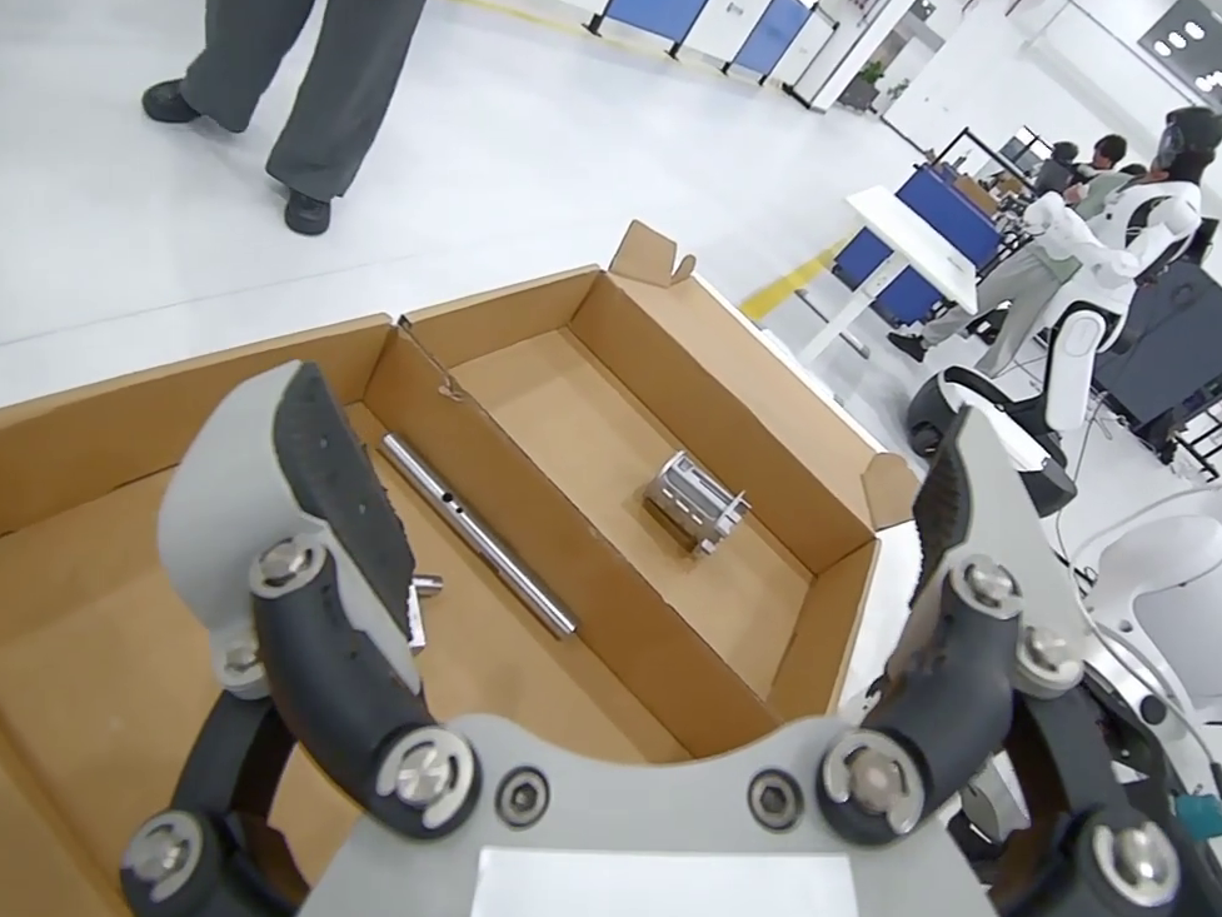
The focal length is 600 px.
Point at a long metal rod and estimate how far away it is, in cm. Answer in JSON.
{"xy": [410, 467], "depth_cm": 33.5}
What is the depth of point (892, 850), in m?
0.06
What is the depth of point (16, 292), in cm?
92.1
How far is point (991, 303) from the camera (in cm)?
296.4
